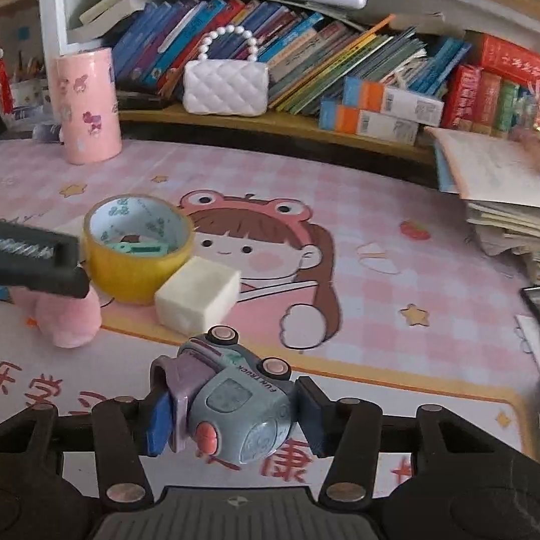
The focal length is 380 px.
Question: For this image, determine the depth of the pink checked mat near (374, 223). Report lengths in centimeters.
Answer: roughly 38.2 centimeters

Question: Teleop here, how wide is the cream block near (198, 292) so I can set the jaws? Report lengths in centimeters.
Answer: roughly 4.8 centimeters

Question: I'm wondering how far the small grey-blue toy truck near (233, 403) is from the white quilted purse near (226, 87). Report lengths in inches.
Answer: roughly 19.9 inches

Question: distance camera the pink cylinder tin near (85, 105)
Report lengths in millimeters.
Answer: roughly 430 millimeters

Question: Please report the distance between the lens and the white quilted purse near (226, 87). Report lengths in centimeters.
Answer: roughly 49.2 centimeters

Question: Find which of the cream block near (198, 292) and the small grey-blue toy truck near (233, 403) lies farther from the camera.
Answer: the cream block

